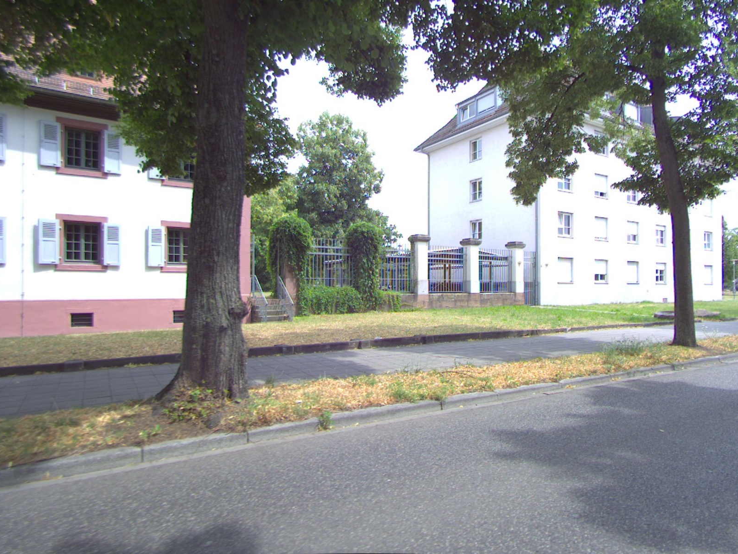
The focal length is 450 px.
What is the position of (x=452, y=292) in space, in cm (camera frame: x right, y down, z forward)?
(429, 75, 2324)

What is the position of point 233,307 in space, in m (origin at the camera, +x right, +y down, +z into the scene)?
(-1.44, 0.31, 4.84)

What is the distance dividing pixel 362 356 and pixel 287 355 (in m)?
1.35

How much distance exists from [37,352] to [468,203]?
27522mm

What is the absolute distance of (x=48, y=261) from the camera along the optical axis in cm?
1446

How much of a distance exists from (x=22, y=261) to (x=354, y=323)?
34.4 ft

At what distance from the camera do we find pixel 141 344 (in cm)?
915

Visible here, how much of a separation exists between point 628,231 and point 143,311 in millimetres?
31142

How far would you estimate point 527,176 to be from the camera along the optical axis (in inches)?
479

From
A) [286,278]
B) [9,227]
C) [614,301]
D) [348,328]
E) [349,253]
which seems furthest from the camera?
[614,301]

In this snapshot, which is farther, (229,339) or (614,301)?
(614,301)

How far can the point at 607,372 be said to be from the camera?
7.50m

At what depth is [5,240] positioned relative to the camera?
1388 cm

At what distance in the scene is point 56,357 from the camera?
711 centimetres

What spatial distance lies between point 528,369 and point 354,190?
33870mm

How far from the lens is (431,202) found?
35.2 meters

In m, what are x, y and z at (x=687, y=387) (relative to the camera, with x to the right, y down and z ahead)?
(4.52, 1.50, 6.42)

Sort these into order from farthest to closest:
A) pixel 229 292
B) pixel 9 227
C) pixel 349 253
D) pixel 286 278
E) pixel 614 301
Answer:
pixel 614 301 > pixel 349 253 > pixel 286 278 > pixel 9 227 > pixel 229 292

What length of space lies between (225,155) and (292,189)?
33.9 m

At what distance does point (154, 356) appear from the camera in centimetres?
785

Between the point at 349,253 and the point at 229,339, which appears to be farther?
the point at 349,253

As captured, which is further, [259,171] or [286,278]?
[286,278]

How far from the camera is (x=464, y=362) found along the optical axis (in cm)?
763
